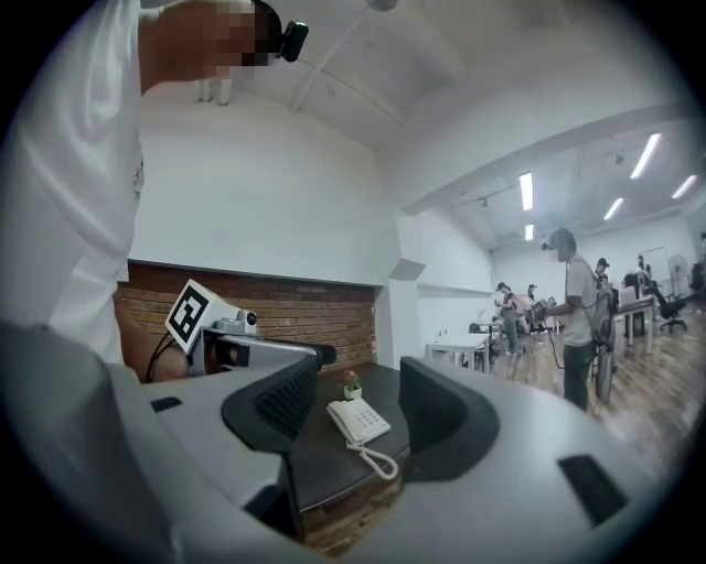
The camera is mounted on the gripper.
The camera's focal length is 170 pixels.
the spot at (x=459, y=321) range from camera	262 cm
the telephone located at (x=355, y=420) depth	48 cm
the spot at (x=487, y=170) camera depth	89 cm
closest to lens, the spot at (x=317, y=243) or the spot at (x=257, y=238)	The spot at (x=257, y=238)
